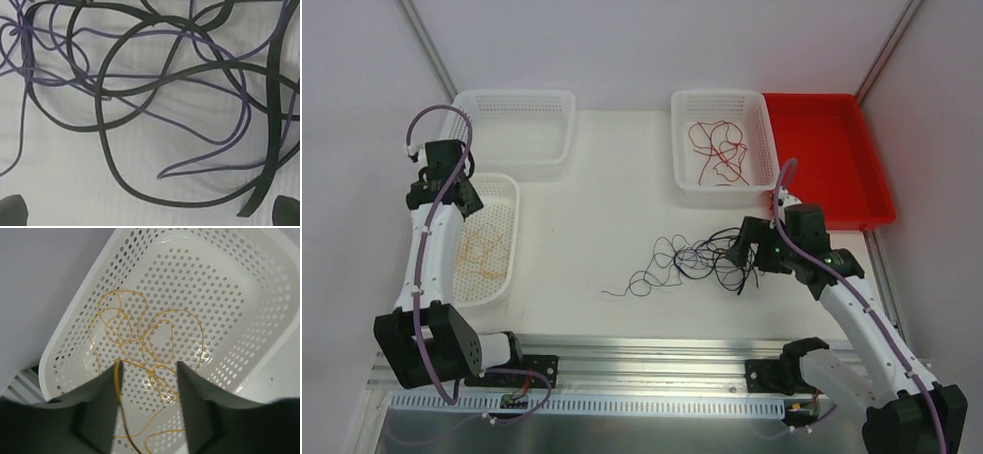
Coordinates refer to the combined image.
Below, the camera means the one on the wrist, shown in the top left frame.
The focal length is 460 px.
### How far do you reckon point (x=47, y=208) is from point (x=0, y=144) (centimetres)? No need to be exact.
6 centimetres

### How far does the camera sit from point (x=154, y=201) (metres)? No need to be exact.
0.28 metres

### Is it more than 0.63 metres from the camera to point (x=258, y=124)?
no

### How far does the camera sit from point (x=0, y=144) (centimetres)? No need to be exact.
33 centimetres

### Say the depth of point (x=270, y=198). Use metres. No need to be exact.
0.26 metres

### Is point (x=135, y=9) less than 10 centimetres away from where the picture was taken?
no

